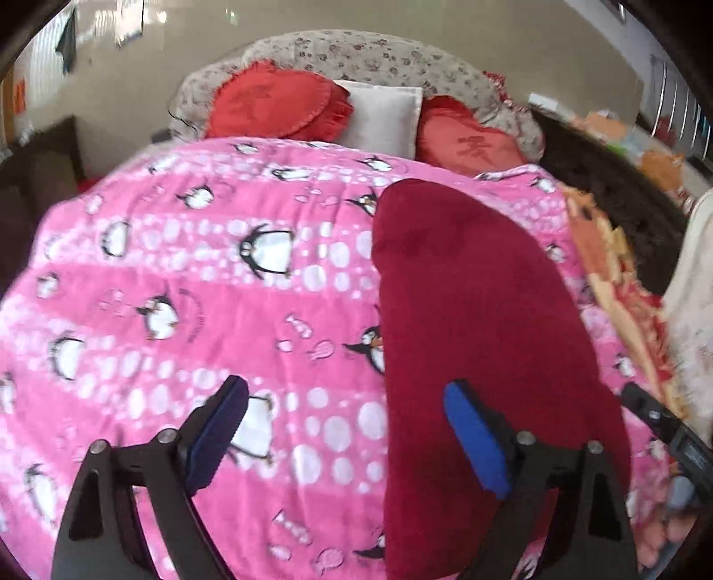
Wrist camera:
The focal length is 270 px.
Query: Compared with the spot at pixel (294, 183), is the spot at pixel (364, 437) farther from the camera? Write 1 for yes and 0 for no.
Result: 0
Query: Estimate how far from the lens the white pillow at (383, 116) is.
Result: 592 millimetres
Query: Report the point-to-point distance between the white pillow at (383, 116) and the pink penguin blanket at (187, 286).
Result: 659 millimetres
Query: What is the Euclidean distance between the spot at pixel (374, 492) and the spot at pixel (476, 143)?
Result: 856 millimetres
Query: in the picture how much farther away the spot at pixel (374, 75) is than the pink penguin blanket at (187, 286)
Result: 398 millimetres
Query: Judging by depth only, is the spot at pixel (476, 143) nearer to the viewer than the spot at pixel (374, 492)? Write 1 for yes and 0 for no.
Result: 0
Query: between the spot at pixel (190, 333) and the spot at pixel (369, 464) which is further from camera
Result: the spot at pixel (190, 333)
